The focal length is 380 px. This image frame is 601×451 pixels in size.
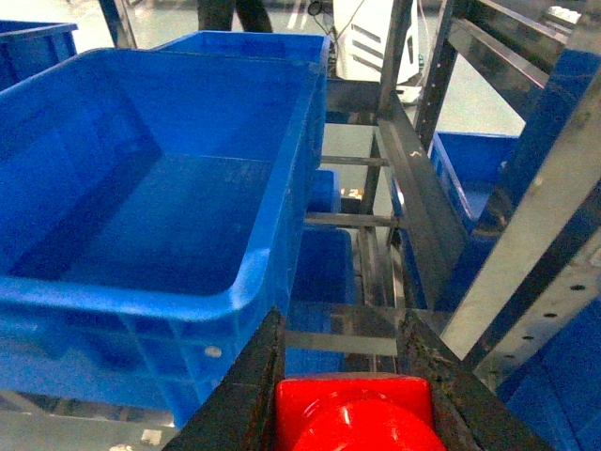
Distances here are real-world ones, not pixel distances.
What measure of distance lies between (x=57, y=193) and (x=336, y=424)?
52.6cm

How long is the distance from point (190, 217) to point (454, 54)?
693mm

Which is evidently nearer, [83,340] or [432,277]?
[83,340]

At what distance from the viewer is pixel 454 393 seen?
69mm

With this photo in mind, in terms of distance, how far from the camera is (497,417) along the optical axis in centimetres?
6.5

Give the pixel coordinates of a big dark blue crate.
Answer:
(142, 187)

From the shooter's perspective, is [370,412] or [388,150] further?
[388,150]

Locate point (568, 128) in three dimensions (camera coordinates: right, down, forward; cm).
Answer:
(14.4, -5.8, 20.5)

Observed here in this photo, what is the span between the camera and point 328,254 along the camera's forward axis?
0.92m

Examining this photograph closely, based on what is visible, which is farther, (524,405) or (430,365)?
(524,405)

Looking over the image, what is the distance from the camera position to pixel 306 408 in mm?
78

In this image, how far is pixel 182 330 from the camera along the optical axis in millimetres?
199

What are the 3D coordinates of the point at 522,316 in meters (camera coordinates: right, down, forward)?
(0.232, 0.088, 0.402)

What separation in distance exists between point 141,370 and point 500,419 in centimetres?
22.8

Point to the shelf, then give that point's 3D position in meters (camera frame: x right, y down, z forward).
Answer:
[413,187], at (0.180, -0.079, 0.635)

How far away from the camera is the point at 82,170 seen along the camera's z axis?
51.6 cm

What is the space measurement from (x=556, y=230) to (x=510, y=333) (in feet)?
0.69

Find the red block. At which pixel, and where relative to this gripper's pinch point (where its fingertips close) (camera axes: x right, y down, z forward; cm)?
(353,413), offset (0.0, 1.1, -3.1)

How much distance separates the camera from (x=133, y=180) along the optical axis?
0.56 metres

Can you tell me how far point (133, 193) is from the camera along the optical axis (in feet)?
1.78
